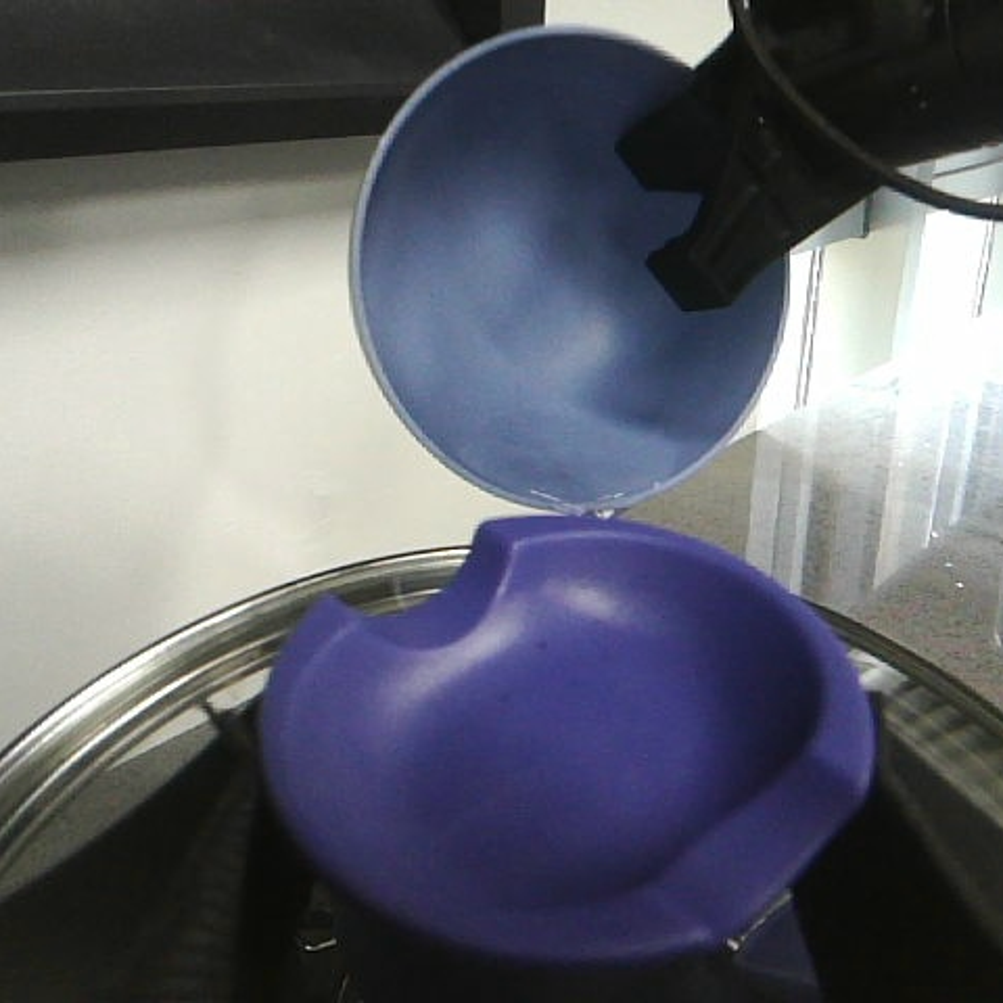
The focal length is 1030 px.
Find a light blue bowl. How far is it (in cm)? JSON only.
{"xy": [525, 339], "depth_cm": 35.7}
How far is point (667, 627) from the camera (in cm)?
10.9
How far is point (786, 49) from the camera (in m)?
0.27
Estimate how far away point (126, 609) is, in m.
0.50
